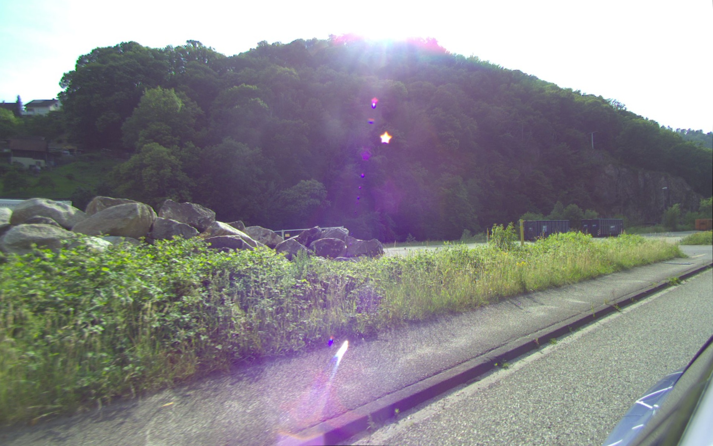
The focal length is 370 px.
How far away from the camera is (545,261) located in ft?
28.4

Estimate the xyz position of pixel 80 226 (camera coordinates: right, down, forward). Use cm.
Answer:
(-467, 12, 634)

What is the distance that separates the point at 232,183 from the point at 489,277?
69582 millimetres

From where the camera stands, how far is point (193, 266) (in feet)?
17.0

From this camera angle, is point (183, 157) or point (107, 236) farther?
point (183, 157)

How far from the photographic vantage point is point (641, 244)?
1355 cm

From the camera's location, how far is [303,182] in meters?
77.2

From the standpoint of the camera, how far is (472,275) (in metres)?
7.17

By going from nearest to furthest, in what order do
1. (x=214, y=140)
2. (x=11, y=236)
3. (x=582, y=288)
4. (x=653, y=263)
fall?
(x=11, y=236)
(x=582, y=288)
(x=653, y=263)
(x=214, y=140)

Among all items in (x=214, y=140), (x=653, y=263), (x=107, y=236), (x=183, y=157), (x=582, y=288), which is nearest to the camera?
(x=107, y=236)

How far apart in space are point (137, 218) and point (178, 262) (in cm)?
219

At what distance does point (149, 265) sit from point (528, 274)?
709 centimetres

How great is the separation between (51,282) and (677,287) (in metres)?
11.5

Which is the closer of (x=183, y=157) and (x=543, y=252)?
(x=543, y=252)

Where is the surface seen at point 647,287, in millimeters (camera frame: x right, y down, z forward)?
(6325, 1413, 7893)

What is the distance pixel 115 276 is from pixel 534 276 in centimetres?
768

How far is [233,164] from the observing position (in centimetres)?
6787

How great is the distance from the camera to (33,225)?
542 cm

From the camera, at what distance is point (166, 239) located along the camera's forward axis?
6111 millimetres

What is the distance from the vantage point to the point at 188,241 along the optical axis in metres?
6.27

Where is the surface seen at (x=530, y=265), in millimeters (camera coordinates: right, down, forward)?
(4149, 1048, 8536)

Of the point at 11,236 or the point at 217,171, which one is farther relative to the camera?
the point at 217,171

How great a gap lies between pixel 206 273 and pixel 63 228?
2.91 m
